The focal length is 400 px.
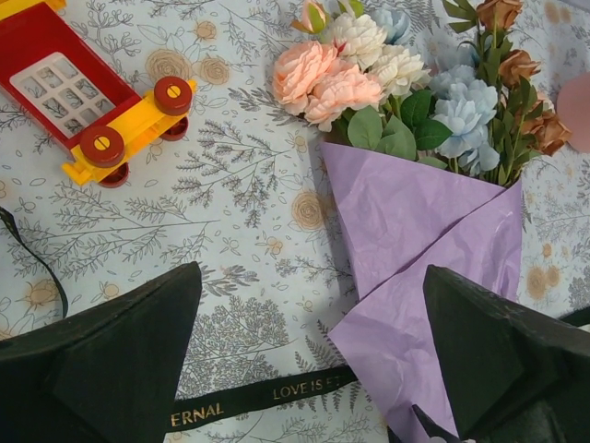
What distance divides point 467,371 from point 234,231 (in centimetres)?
28.4

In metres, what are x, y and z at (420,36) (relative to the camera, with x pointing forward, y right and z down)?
(0.496, 0.161, -0.236)

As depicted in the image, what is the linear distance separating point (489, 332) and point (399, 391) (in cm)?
31.0

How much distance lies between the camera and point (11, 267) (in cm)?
29.6

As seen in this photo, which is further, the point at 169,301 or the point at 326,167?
the point at 326,167

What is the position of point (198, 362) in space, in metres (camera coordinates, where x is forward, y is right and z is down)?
(0.341, -0.082, 0.120)

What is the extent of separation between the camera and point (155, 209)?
0.341 meters

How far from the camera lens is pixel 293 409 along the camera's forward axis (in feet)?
1.214

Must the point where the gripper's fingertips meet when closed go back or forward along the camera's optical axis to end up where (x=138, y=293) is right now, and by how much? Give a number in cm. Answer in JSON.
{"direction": "back", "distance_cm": 3.6}

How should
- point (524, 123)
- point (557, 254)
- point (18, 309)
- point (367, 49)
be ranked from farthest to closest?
point (557, 254) → point (524, 123) → point (367, 49) → point (18, 309)

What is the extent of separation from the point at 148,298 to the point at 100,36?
1.038 feet

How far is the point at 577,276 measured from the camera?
579 mm

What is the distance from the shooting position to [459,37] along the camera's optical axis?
52.8 centimetres

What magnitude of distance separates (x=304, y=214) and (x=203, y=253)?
0.107 metres

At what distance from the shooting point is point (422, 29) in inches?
19.69

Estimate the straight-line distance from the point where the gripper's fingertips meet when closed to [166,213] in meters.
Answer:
0.229

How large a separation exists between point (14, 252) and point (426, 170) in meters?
0.361

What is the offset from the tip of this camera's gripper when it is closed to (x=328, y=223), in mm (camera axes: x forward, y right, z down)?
(260, 29, -18)

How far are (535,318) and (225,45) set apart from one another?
374mm

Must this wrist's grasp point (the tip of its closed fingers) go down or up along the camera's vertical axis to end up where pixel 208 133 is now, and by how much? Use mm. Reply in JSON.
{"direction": "up", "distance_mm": 101}

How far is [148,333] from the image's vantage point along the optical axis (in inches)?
4.17

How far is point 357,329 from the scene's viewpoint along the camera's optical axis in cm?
37.1

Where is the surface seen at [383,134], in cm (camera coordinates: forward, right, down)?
(39.5, 8.9, -8.7)

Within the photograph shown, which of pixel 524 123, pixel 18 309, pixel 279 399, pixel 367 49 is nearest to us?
pixel 18 309

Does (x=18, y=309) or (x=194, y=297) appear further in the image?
(x=18, y=309)

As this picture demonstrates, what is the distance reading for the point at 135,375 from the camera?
0.325ft

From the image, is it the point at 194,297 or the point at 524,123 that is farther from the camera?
the point at 524,123
